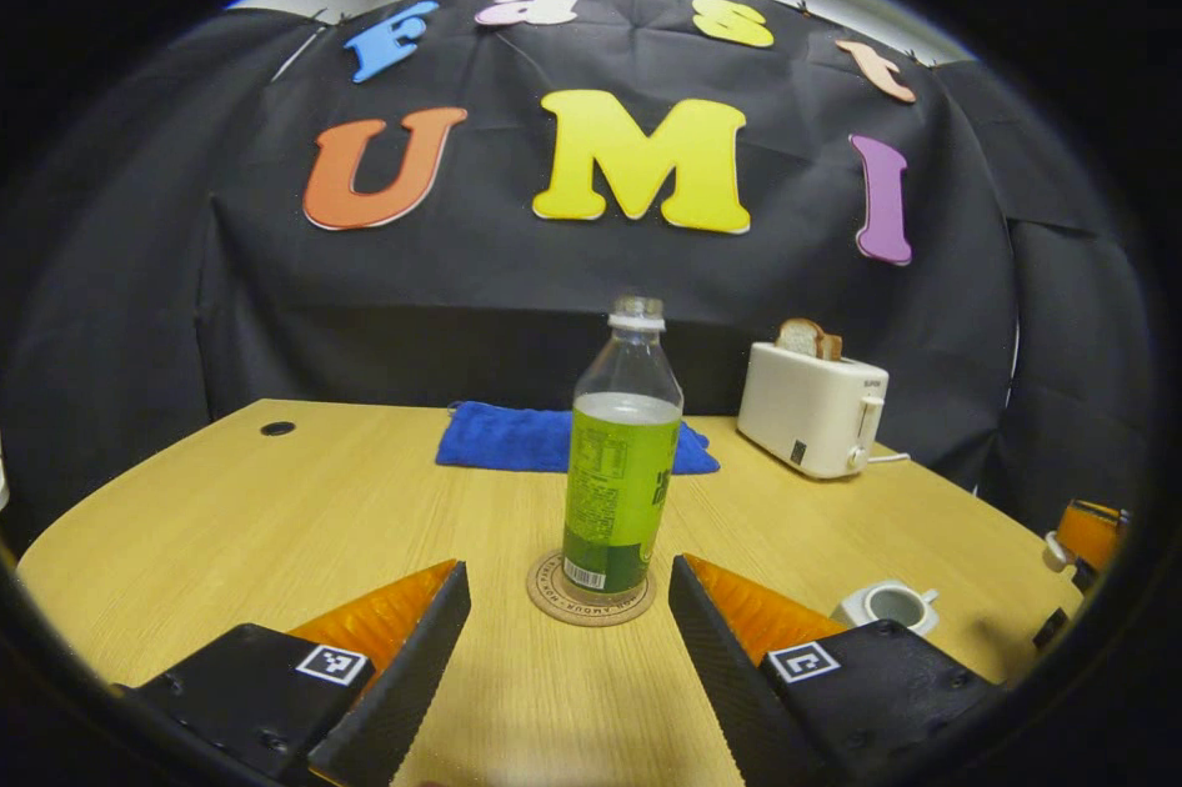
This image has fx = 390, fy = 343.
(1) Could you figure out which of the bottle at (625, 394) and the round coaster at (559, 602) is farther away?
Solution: The round coaster
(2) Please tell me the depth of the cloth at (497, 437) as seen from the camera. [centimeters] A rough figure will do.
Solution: 47 centimeters
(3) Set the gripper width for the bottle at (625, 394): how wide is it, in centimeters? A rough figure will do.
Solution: 5 centimeters
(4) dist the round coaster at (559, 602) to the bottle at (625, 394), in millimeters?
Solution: 154 millimeters
